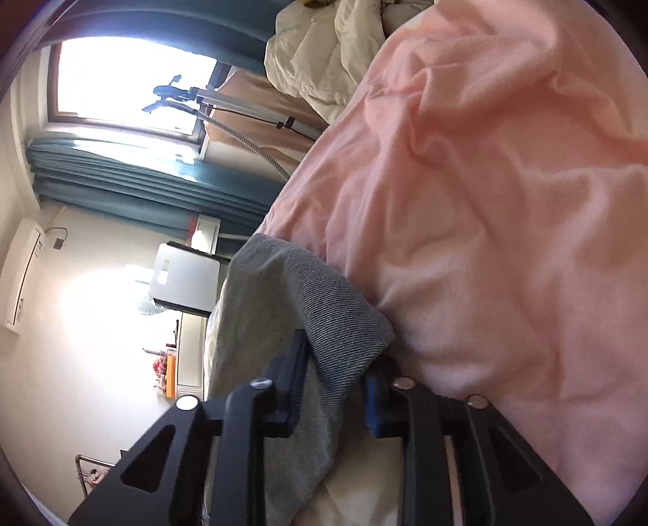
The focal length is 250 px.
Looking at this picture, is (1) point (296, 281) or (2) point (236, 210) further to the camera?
(2) point (236, 210)

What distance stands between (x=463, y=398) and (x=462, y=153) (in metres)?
0.097

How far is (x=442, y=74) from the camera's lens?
0.276 feet

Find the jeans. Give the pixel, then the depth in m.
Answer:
(324,315), 0.103 m

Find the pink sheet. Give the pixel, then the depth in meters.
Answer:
[486,242], 0.079 meters

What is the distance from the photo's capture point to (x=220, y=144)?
1.135 m

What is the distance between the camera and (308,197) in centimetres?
18.8

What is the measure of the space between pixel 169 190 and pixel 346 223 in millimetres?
1578

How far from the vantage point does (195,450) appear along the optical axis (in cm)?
5.0

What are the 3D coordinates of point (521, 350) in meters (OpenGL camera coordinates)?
(0.066, -0.027, -0.064)

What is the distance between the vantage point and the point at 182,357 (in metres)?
1.031

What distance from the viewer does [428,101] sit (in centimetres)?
8.8

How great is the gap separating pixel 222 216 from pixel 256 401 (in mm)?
1661

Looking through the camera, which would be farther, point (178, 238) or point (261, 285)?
point (178, 238)

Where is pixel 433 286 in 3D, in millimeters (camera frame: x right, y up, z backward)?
(42, -6, -94)

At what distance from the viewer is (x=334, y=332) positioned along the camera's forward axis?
9.7 centimetres

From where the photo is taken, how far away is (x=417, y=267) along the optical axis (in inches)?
3.94

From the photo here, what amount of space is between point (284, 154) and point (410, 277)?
49.05 inches

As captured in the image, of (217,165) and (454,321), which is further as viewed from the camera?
(217,165)
